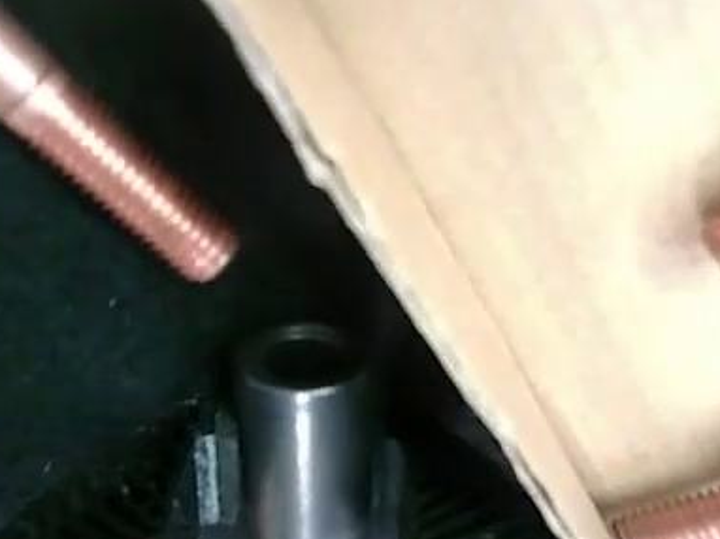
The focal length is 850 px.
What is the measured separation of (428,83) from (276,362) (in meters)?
0.041

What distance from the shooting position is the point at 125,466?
10.5 cm

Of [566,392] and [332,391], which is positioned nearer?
[332,391]

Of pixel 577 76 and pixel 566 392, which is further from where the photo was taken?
pixel 566 392

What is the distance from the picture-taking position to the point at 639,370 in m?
0.128

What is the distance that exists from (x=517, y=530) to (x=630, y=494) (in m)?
0.048

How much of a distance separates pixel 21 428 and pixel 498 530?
71 millimetres

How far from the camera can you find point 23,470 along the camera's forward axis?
128mm

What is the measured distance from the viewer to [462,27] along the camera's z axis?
0.104m

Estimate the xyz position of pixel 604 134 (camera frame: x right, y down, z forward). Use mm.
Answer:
(30, -17, 111)

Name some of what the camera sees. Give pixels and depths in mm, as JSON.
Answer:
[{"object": "short dark-grey metal sleeve", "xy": [304, 430], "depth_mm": 111}]

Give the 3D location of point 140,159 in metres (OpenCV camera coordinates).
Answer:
(-0.028, -0.014, 0.106)

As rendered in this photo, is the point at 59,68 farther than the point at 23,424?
No

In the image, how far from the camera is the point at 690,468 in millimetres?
137

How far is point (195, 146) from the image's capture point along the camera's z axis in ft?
0.357

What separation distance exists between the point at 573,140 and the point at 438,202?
18mm

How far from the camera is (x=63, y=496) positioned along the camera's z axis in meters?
0.098

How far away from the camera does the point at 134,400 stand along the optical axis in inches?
4.88
